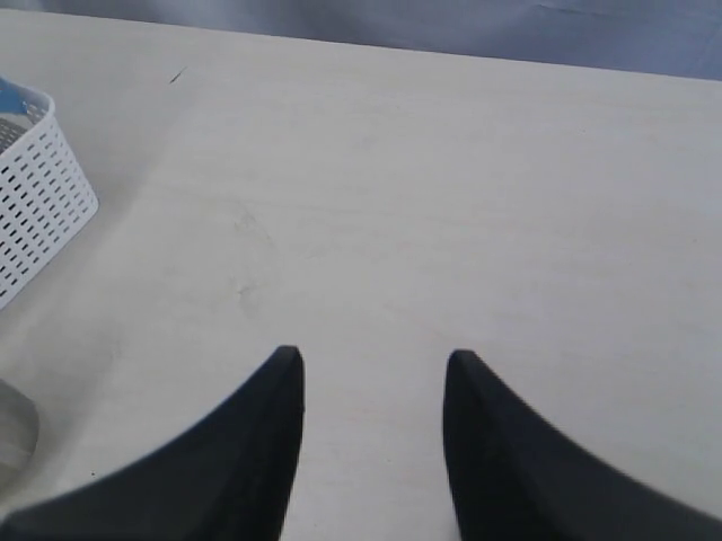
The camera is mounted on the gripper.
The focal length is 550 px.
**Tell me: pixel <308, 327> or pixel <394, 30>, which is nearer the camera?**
In the depth comparison of pixel <308, 327> and pixel <394, 30>, the closer one is pixel <308, 327>.

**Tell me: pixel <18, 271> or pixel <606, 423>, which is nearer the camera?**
In the depth comparison of pixel <18, 271> and pixel <606, 423>, the closer one is pixel <606, 423>.

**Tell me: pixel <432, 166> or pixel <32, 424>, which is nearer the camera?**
In the depth comparison of pixel <432, 166> and pixel <32, 424>, the closer one is pixel <32, 424>.

